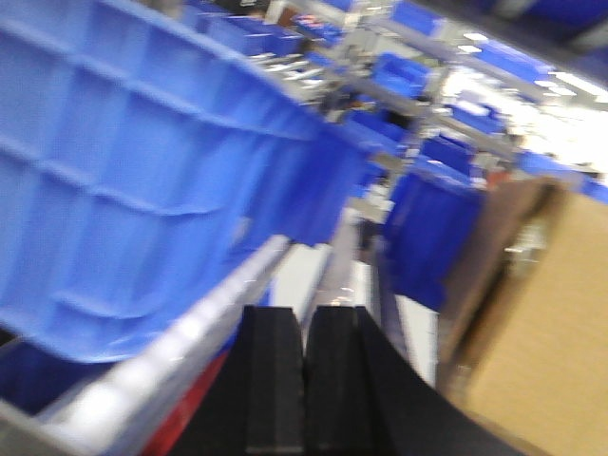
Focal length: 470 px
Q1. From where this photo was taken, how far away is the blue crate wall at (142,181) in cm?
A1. around 20.5 centimeters

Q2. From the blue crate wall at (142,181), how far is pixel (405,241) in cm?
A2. around 46.4 centimeters

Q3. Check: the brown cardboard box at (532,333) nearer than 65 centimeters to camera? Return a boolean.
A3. true

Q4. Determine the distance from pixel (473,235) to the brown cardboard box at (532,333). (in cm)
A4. around 25.1 centimeters

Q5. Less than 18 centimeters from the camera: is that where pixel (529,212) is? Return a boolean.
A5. false

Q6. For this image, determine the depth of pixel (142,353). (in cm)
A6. around 25.9 centimeters

